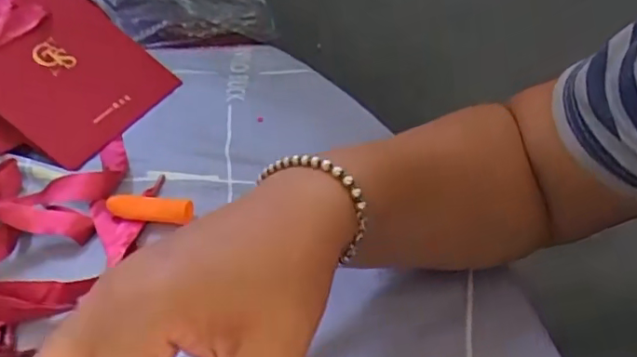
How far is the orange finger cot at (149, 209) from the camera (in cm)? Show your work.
Endpoints: (105, 205), (193, 213)
Real size: about 6.2 cm
Size in the image = sqrt((193 - 105)^2 + (213 - 205)^2) = 88 px
Focal length: about 560 px
Depth = focal length * real size / size in the image = 560 * 6.2 / 88 = 39.5 cm
